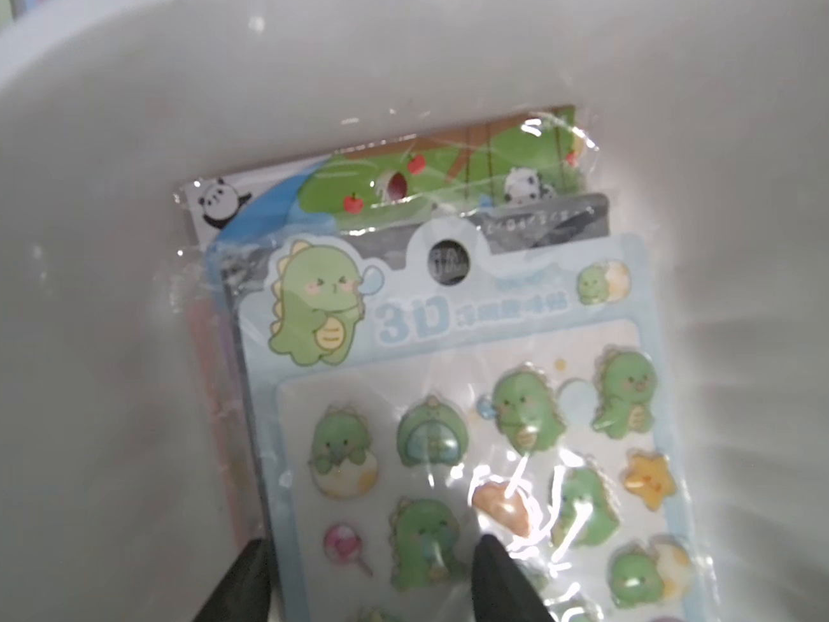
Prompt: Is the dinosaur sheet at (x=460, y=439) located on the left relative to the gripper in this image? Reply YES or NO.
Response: NO

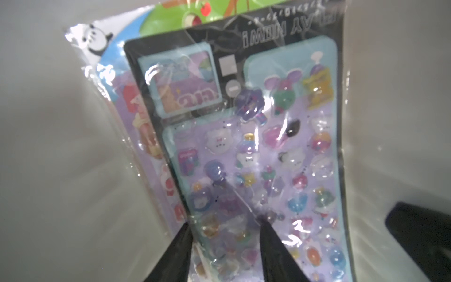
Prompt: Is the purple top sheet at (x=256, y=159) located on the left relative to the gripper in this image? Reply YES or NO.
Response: NO

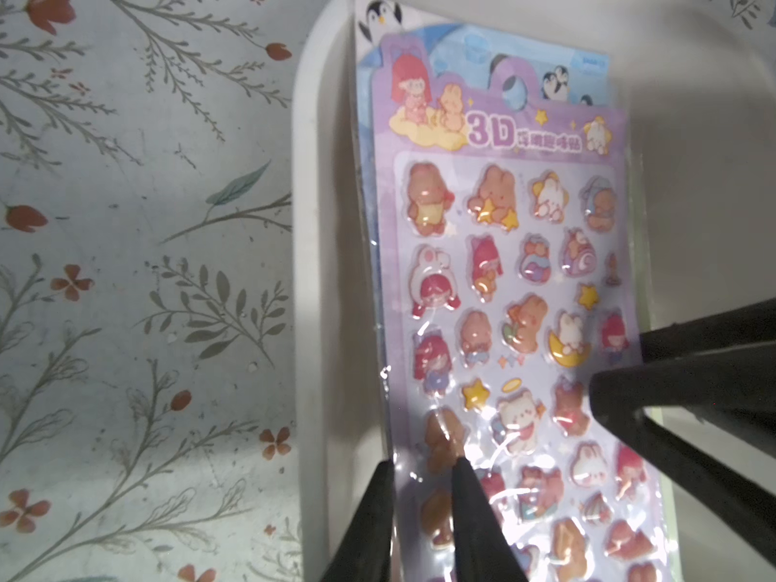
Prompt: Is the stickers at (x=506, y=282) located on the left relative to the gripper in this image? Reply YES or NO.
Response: NO

